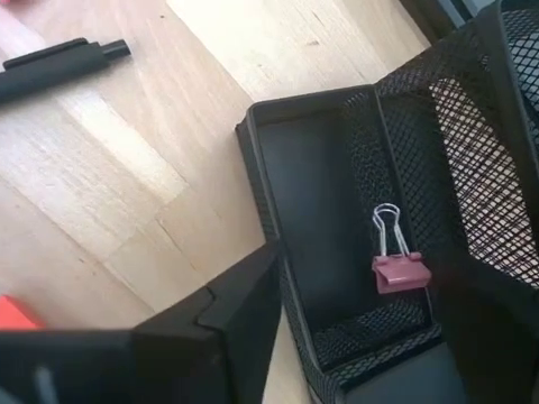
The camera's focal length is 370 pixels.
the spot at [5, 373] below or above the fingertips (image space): Below.
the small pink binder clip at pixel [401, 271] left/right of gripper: Right.
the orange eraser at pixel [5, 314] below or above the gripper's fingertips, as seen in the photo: Below.
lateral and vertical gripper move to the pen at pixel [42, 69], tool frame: Left by 11 cm; up by 5 cm.
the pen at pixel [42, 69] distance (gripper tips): 13 cm.
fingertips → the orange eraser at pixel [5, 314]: 12 cm.
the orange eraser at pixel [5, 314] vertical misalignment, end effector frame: Down by 3 cm.
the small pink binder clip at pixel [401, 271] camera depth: 10 cm.
